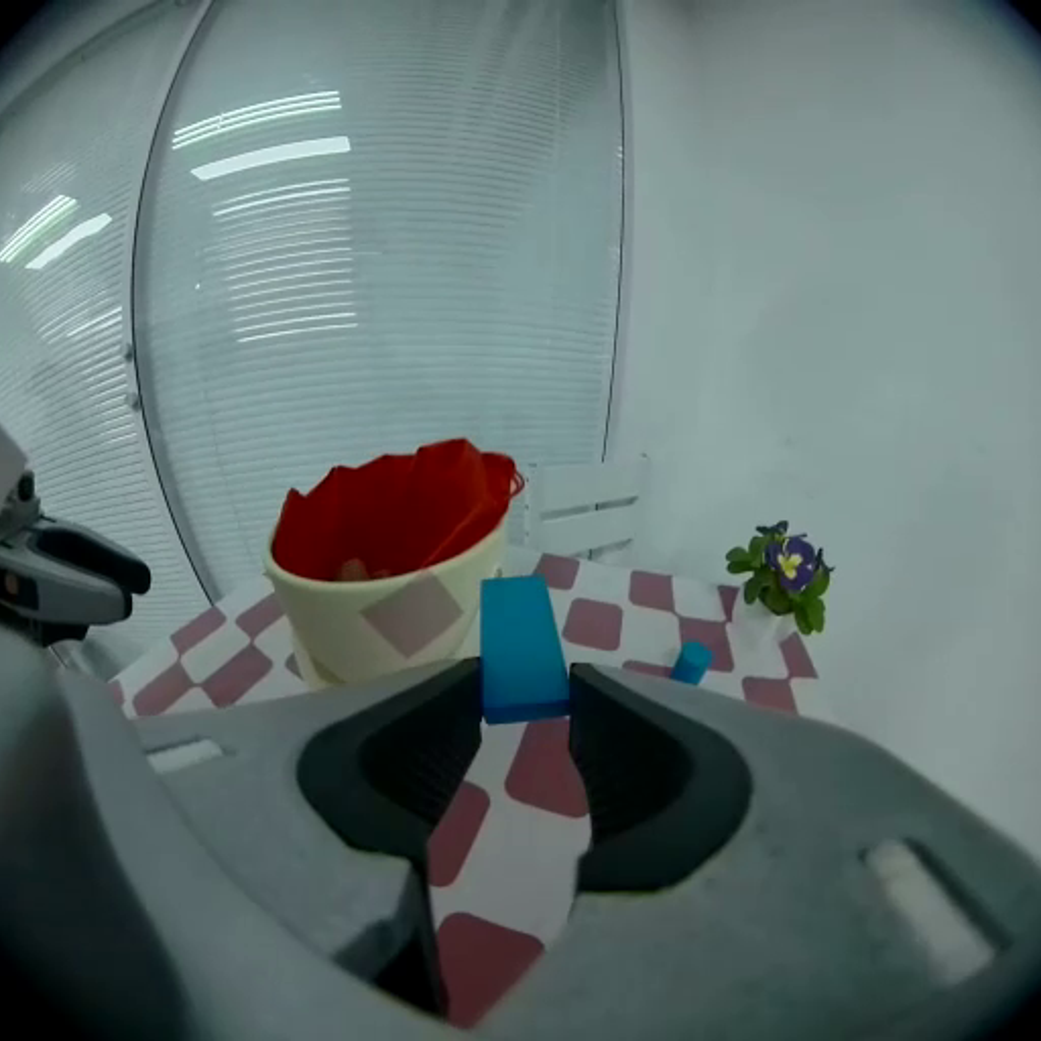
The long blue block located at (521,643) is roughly 1.2 in across.
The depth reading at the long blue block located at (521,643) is 4.5 in.
